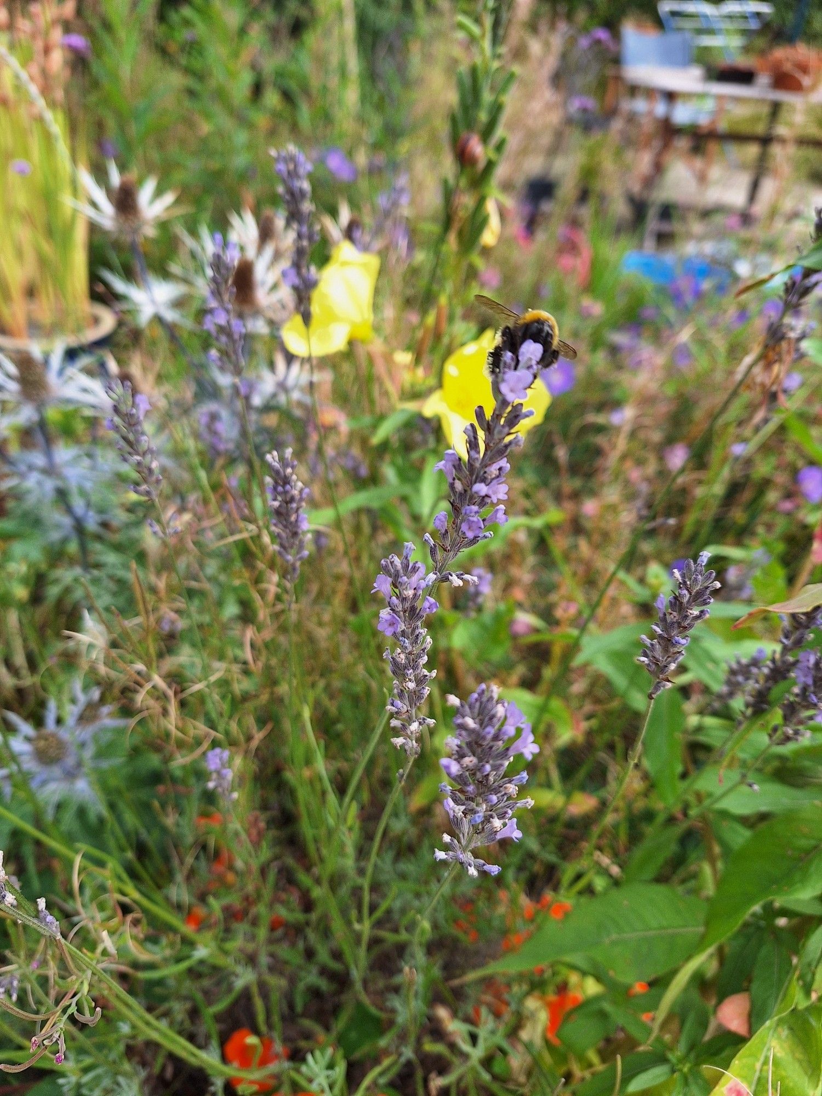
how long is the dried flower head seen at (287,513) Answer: The actual length of the dried flower head seen at (287,513) is close to 4 cm.
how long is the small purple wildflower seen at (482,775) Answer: The actual length of the small purple wildflower seen at (482,775) is close to 4 cm.
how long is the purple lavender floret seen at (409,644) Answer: The actual length of the purple lavender floret seen at (409,644) is close to 5 cm.
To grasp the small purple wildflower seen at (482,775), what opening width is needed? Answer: Side to side, the width of the small purple wildflower seen at (482,775) is about 2 cm.
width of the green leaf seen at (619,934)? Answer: The real width of the green leaf seen at (619,934) is roughly 3 cm.
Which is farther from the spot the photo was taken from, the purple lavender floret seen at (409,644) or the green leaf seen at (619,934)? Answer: For the purple lavender floret seen at (409,644) versus the green leaf seen at (619,934), the deeper object is the green leaf.
